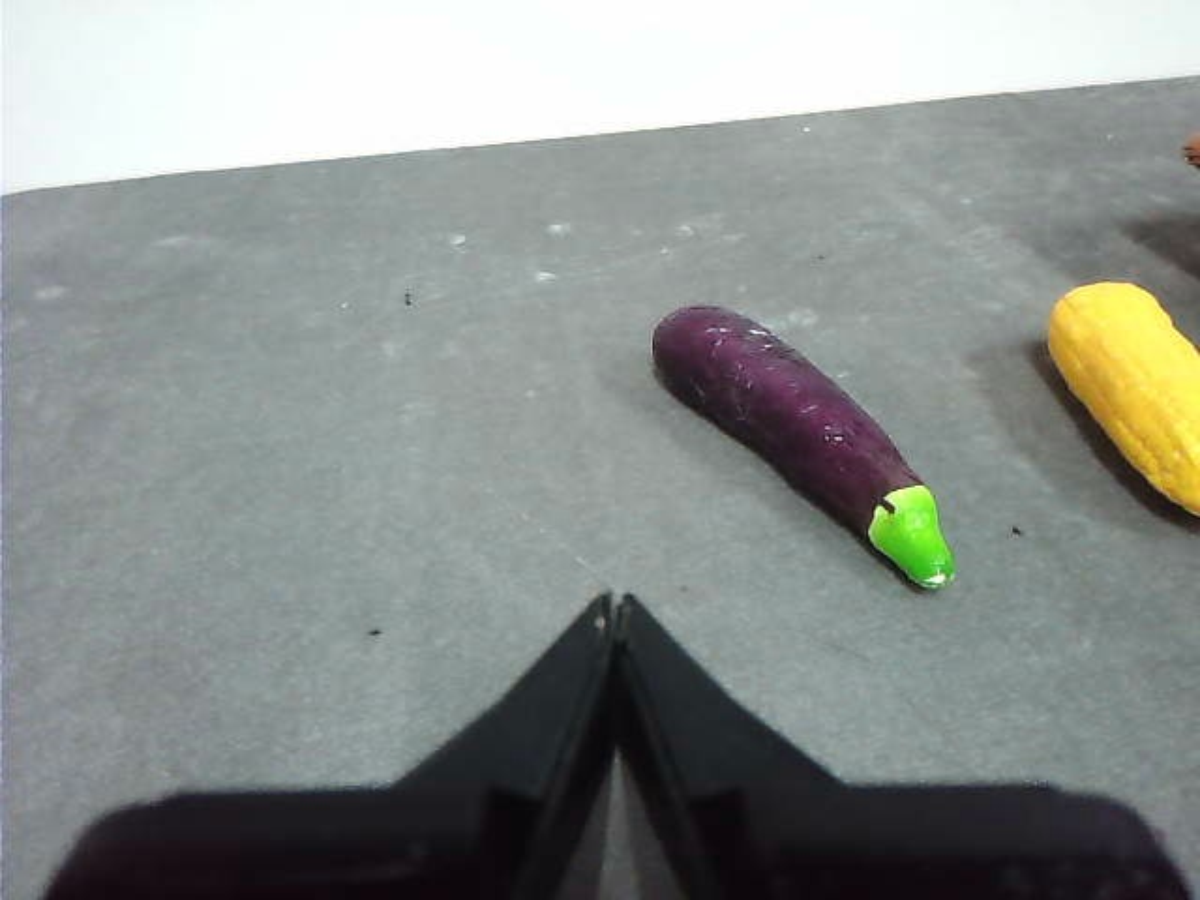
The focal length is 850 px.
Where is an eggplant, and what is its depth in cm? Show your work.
Position in the image: (797, 437)
Opposite edges: (784, 478), (849, 396)
Size in pixels = √((849 − 784)² + (478 − 396)²) = 105 px
True size ≈ 3.9 cm
Depth = focal length × true size / size in pixels = 850 × 3.9 / 105 = 31.6 cm
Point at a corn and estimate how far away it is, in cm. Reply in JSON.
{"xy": [1135, 392], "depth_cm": 30.8}
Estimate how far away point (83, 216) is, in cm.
59.9
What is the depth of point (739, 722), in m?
0.09
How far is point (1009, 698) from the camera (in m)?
0.24
